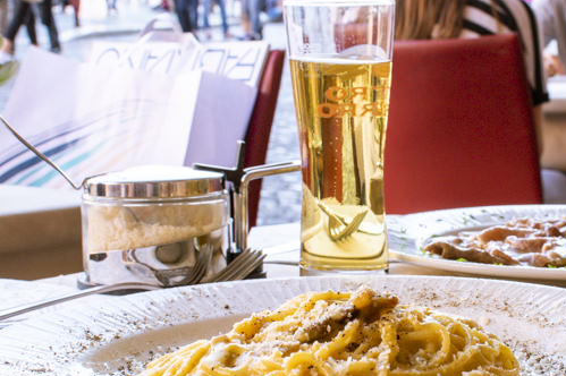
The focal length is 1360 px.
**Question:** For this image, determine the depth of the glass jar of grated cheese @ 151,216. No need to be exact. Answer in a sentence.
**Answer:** Looking through the camera, the glass jar of grated cheese @ 151,216 is about 79 centimetres away.

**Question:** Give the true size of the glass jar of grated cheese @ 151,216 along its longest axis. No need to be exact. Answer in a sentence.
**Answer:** In the real world, the longest dimension of the glass jar of grated cheese @ 151,216 is about 9 centimetres.

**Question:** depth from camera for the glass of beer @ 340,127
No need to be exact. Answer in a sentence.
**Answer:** In this image, the depth of the glass of beer @ 340,127 is roughly 80 centimetres.

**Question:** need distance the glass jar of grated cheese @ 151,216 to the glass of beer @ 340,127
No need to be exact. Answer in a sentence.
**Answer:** As the crow flies, the glass jar of grated cheese @ 151,216 to the glass of beer @ 340,127 is 12 centimetres.

